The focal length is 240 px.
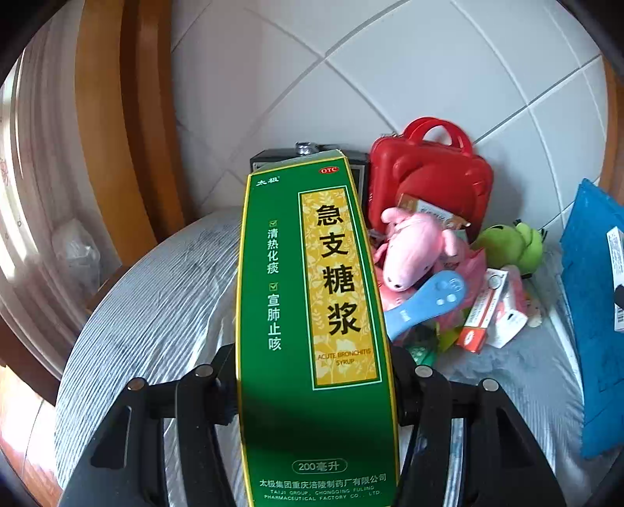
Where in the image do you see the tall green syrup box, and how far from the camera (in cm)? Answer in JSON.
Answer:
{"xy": [312, 332], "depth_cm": 8.0}

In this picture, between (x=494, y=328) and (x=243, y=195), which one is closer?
(x=494, y=328)

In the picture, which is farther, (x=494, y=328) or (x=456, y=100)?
(x=456, y=100)

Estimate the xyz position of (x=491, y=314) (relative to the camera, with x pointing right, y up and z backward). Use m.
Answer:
(0.264, -0.075, -0.273)

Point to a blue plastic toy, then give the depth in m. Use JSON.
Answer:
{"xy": [425, 304], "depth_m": 0.262}

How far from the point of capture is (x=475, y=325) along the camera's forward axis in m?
0.289

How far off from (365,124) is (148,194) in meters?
0.659

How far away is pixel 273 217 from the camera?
0.343 feet

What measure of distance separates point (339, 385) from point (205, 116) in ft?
2.426

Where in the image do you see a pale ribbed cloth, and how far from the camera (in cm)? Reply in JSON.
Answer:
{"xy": [148, 312], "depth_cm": 37.6}

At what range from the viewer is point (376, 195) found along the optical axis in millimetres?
486

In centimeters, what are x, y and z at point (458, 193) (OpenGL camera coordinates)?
(31.1, 14.8, -42.0)

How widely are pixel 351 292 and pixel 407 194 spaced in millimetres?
431

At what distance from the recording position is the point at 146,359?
29.9cm

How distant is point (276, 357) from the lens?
0.078m

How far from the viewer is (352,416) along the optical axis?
0.212ft

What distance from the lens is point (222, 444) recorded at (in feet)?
0.704

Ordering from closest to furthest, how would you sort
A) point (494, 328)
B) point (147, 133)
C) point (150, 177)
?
point (494, 328)
point (147, 133)
point (150, 177)

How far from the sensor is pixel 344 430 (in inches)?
2.46

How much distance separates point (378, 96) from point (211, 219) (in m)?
0.569
